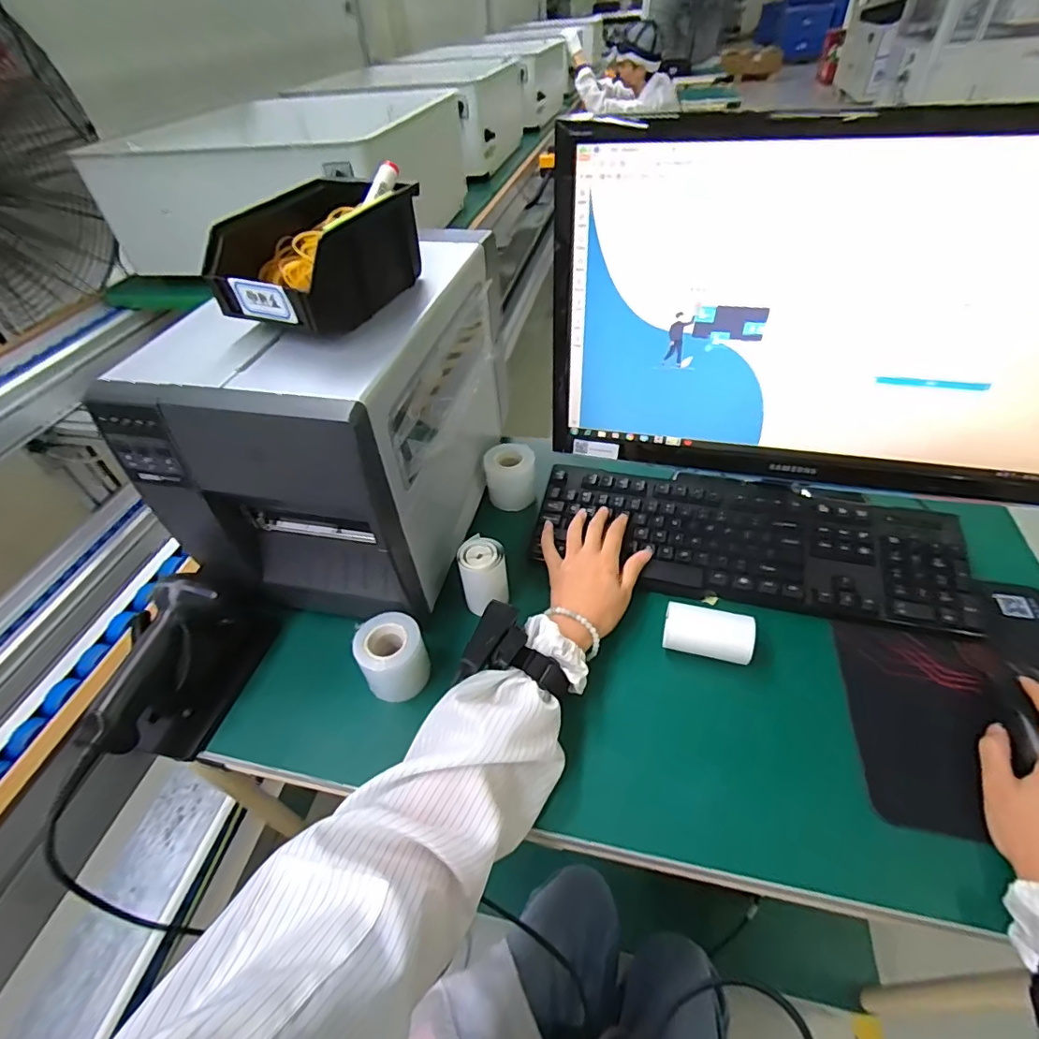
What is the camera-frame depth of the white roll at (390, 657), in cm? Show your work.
Opposite edges: (390, 611), (390, 703)
True size parallel to the image plane ≈ 8.9 cm
Size in the image = 703 − 611 = 92 px
Focal length ≈ 520 px
Distance from the camera = focal length × true size ÷ size in the image = 520 × 8.9 ÷ 92 = 50.3 cm
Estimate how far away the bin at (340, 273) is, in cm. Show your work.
Opposite edges: (204, 257), (421, 257)
True size parallel to the image plane ≈ 19.1 cm
Size in the image = 421 − 204 = 217 px
Distance from the camera = focal length × true size ÷ size in the image = 520 × 19.1 ÷ 217 = 45.8 cm
